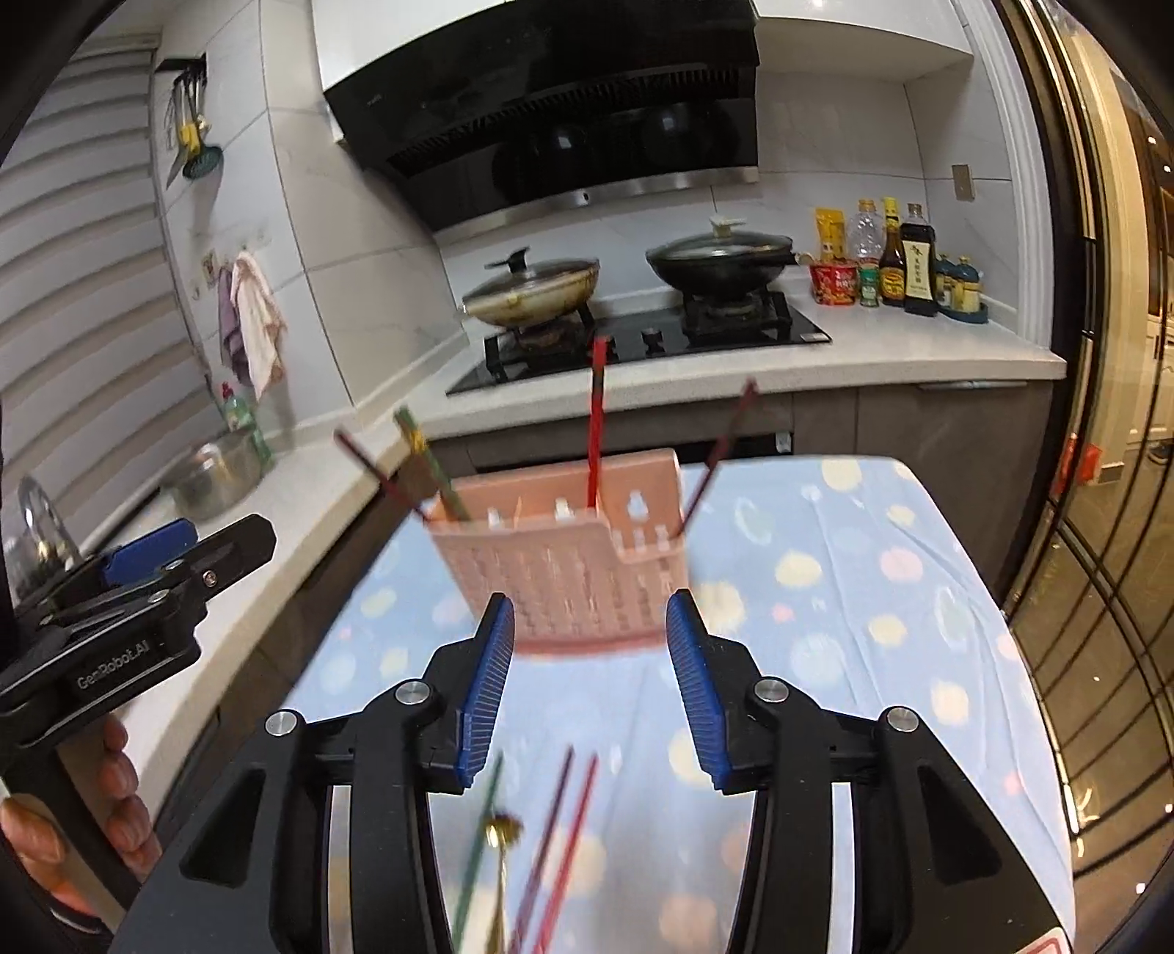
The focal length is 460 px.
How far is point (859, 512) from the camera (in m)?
0.433
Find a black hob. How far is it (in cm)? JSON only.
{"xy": [560, 346], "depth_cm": 95.6}
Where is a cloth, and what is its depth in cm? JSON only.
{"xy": [263, 323], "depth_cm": 70.8}
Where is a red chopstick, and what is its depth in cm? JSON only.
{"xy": [585, 796], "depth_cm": 26.3}
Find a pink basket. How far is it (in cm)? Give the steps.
Pixel: (588, 581)
Opposite edges: (453, 575), (683, 543)
Size in the image = √((683 − 453)² + (575 − 543)²) = 232 px
Physical size ≈ 17.5 cm
Distance from the camera = focal length × physical size / size in the image = 460 × 17.5 / 232 = 34.7 cm
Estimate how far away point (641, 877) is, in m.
0.206
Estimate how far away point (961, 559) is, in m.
0.339
